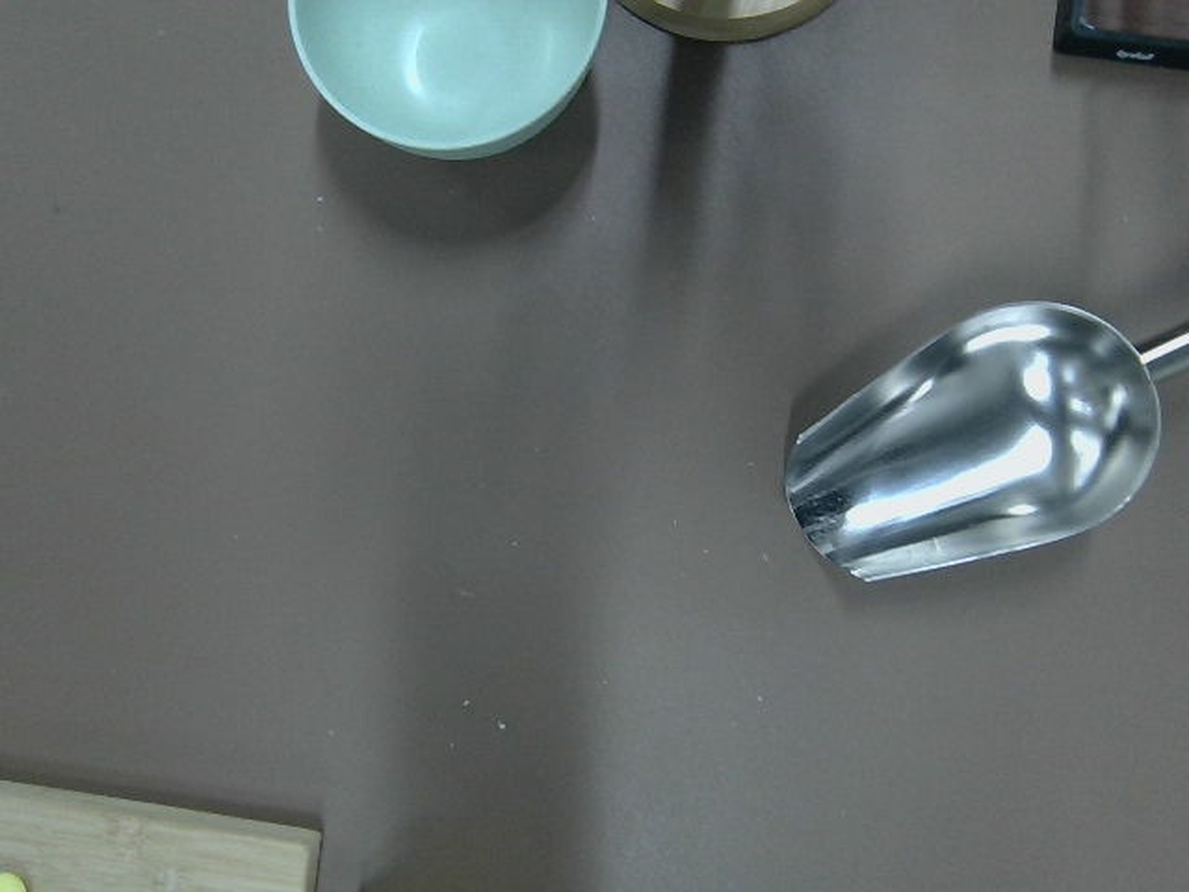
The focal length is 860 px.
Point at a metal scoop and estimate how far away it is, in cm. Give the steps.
Position in the image: (976, 446)
Endpoints: (966, 319), (1020, 550)
Span in the image = √((1020 - 966)² + (550 - 319)²) = 237 px
Real span ≈ 10.0 cm
Distance from the camera = focal length · real span / span in the image = 860 · 10.0 / 237 = 36.3 cm
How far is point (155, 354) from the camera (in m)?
0.41
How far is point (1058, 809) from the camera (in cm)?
37.6
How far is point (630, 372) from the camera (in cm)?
39.8
